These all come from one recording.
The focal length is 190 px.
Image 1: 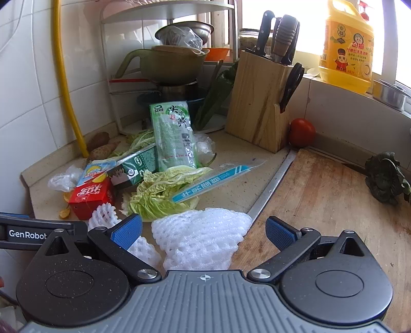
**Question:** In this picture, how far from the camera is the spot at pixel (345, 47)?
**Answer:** around 26.5 cm

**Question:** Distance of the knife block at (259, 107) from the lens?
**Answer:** around 38.2 cm

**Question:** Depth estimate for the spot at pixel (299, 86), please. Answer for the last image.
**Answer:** around 39.3 cm

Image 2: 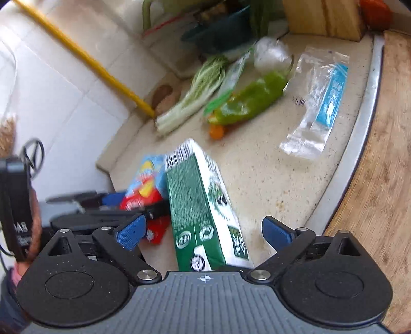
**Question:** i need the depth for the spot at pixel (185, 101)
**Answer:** around 31.2 cm

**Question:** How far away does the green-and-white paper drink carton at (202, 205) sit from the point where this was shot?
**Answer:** around 14.1 cm

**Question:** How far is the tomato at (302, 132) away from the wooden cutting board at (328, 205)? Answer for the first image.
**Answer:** around 20.2 cm

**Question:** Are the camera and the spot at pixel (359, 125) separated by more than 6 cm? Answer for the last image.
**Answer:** yes

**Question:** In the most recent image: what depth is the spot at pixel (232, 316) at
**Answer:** around 3.9 cm

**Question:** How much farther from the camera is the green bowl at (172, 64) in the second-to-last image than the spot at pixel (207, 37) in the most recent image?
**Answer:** 6.7 cm

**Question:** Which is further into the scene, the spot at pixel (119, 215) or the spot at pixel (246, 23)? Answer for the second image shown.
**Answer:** the spot at pixel (246, 23)

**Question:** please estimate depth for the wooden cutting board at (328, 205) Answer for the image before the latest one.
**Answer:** around 24.5 cm

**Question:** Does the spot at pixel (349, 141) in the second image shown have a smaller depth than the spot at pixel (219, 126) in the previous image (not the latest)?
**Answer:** yes

